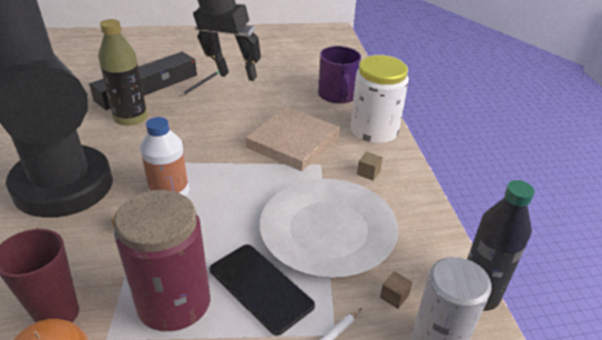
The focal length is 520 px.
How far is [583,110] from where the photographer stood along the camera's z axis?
7.354 ft

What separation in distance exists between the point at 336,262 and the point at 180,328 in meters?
0.21

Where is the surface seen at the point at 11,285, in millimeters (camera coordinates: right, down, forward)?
(-296, 119, 554)

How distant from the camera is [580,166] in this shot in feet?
6.30

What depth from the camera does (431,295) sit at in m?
0.53

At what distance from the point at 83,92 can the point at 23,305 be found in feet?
0.89

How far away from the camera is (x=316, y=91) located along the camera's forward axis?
41.88 inches

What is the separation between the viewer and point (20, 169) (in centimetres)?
79.0

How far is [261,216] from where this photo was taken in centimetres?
75.5

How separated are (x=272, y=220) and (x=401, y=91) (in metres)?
0.32

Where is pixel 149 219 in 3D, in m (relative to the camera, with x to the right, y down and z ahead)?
(-0.155, 0.052, 0.548)

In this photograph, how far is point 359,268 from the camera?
0.68 metres

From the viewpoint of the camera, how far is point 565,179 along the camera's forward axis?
1855 mm

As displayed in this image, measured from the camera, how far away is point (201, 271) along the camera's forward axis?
59.1 cm

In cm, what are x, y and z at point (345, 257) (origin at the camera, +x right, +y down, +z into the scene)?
(6.2, 12.0, 70.8)
